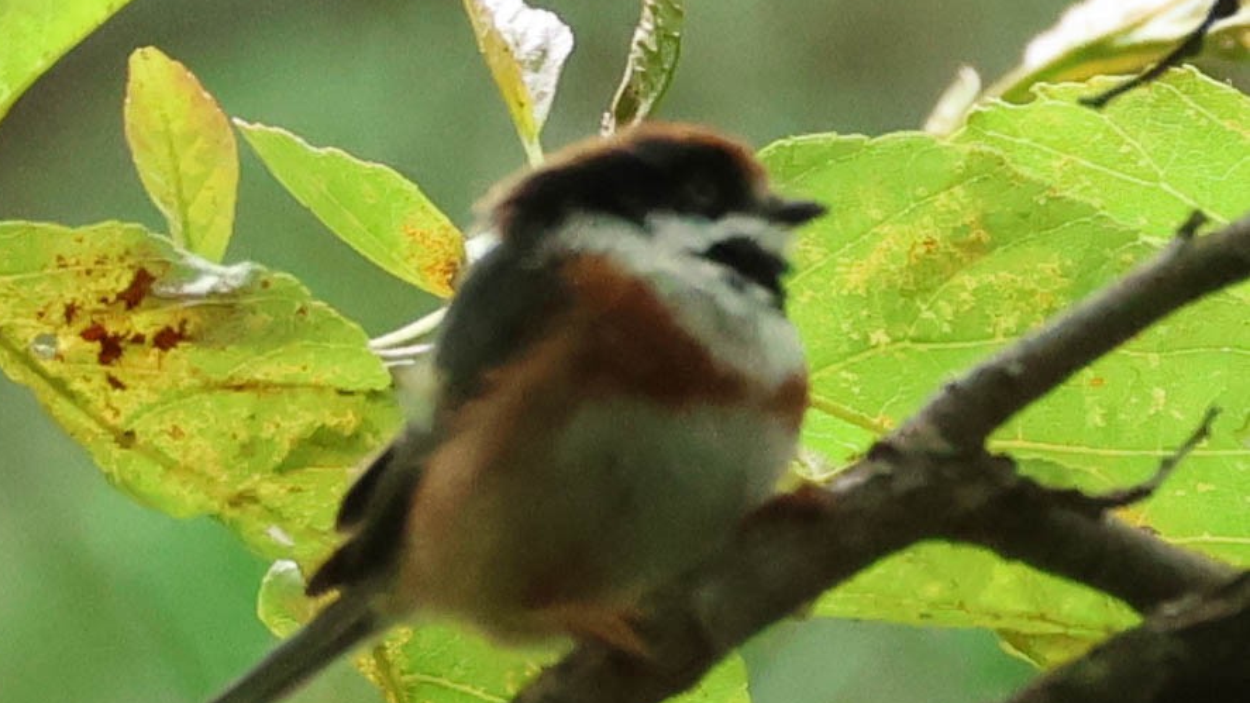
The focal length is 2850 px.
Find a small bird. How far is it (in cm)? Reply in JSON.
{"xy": [564, 420], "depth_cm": 27.9}
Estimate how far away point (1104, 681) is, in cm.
20.4
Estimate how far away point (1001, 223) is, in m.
0.264
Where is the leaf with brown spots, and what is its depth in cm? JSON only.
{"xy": [172, 371], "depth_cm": 26.3}
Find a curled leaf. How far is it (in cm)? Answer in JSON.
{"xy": [182, 151], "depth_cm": 29.5}
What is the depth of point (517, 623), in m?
0.286
